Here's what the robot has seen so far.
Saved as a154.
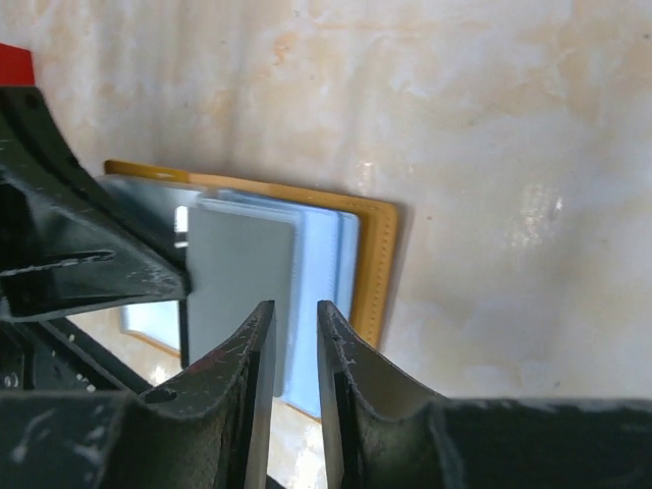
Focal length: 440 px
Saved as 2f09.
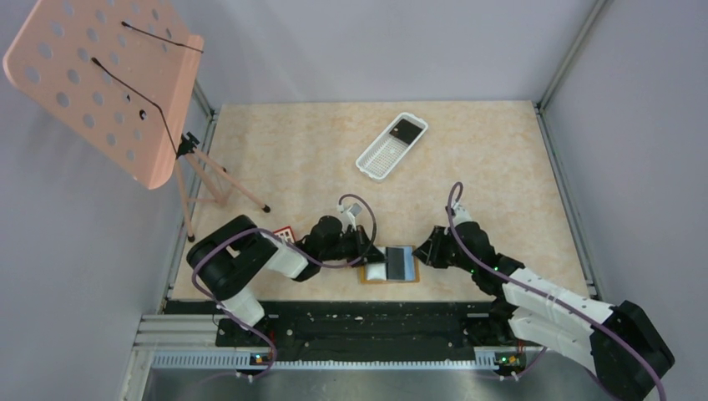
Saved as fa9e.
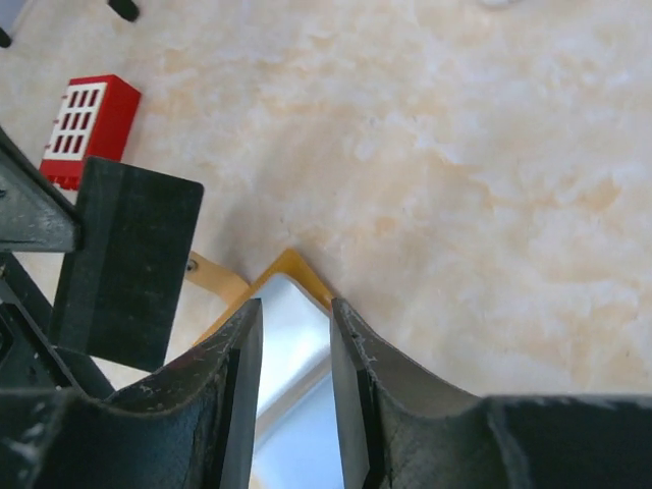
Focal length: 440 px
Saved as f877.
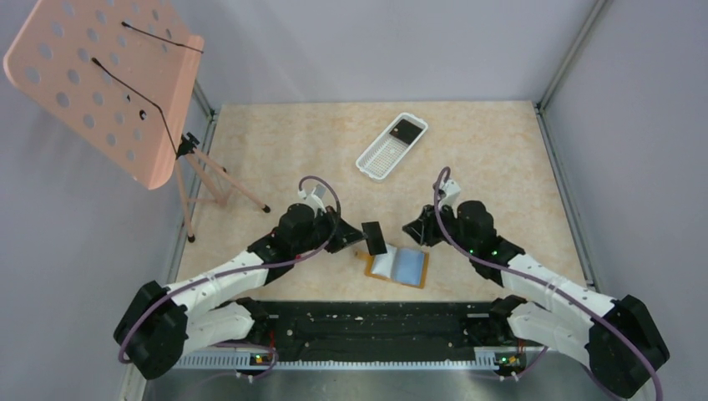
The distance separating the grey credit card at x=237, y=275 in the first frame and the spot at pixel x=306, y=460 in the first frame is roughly 97 mm.
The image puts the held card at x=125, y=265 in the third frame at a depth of 186 mm.
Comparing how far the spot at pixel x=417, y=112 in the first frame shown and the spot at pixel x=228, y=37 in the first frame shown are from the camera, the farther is the spot at pixel x=228, y=37 in the first frame shown.
